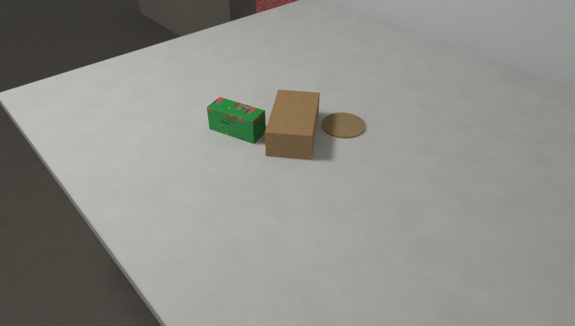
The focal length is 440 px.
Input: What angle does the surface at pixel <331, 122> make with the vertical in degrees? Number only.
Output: 90
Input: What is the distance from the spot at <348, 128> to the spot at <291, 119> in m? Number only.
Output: 0.136
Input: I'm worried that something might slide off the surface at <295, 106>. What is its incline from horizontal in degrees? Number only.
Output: 0
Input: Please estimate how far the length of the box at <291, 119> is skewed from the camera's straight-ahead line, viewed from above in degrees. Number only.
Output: 8
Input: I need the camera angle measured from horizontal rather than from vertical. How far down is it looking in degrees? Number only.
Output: 39
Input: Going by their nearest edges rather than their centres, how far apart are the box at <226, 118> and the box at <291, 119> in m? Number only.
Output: 0.013
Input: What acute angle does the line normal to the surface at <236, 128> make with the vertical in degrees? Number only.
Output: 90
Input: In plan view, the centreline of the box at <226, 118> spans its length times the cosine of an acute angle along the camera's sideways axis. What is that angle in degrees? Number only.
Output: 29
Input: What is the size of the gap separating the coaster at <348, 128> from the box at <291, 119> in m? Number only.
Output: 0.009
